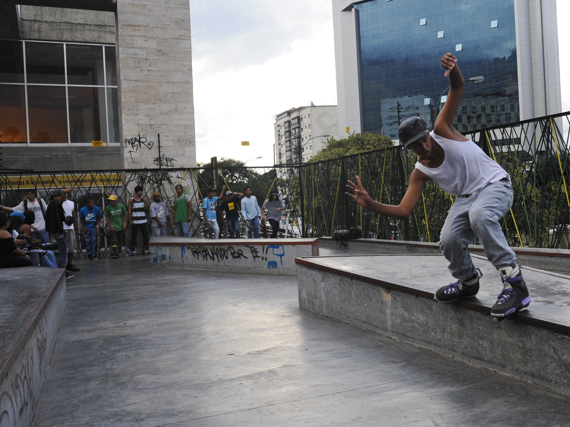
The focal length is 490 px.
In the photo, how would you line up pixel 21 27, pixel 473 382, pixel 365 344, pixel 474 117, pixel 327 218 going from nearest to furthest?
1. pixel 473 382
2. pixel 365 344
3. pixel 327 218
4. pixel 21 27
5. pixel 474 117

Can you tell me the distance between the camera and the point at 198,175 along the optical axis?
15.6 metres

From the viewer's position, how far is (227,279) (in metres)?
8.88

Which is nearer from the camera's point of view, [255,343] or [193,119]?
[255,343]

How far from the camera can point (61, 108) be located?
19676 millimetres

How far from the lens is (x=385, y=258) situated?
20.4ft

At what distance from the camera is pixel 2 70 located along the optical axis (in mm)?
19017

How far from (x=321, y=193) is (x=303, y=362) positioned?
37.1 ft

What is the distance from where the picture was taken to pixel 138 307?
262 inches

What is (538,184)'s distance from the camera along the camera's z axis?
883 centimetres

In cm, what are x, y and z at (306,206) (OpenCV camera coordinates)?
(69, -24, 1617)

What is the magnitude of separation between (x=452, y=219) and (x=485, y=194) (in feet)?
1.04

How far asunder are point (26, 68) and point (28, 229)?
506 inches

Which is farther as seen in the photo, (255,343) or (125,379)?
(255,343)

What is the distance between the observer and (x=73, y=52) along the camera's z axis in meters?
19.6

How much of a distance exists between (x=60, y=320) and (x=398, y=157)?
308 inches

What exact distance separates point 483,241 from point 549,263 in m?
4.86

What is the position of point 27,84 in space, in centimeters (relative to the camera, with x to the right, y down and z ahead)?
(-1007, -505, 1930)

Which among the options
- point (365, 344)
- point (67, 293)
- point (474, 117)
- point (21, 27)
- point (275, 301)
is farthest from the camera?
point (474, 117)

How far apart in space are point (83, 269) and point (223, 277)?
4.31m

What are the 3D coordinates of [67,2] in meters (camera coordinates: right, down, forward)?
(-6.76, -6.56, 15.35)

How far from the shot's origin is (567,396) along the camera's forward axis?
116 inches

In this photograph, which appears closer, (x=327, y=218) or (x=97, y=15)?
(x=327, y=218)
